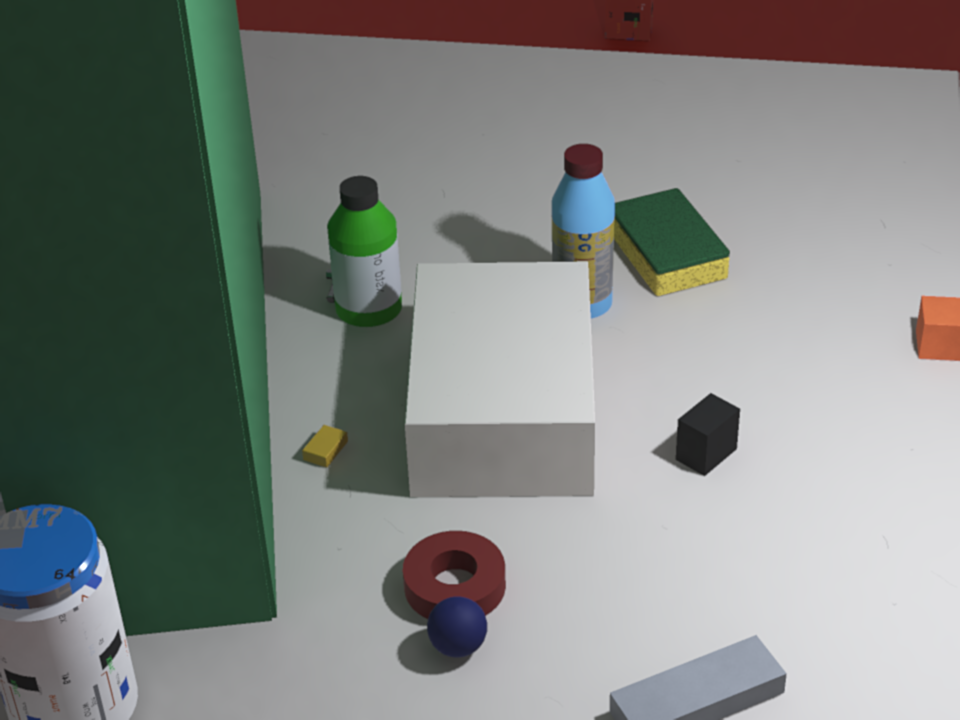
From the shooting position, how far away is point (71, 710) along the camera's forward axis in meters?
1.11

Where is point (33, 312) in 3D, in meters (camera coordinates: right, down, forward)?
(-0.256, -0.027, 1.041)

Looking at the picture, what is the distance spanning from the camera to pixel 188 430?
1.11 metres

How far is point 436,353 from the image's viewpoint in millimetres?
1327

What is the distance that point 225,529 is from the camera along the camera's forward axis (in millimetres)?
1168

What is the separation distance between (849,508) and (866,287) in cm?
26.2

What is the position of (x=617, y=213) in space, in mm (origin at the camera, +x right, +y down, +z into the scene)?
(116, -124, 1530)

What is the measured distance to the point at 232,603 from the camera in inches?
47.71

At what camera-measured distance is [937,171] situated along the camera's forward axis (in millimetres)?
1615

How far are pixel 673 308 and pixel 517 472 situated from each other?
253mm

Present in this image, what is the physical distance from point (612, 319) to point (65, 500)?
509 millimetres

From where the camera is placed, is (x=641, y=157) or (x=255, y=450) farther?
(x=641, y=157)

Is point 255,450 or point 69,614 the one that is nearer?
point 69,614

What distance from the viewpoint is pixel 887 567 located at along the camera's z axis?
124.8 cm

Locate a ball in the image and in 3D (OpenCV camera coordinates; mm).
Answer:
(457,626), at (-15, 172, 1172)

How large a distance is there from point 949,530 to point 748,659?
0.20 m

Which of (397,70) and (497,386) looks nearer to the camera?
(497,386)

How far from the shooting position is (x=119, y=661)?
1128 millimetres
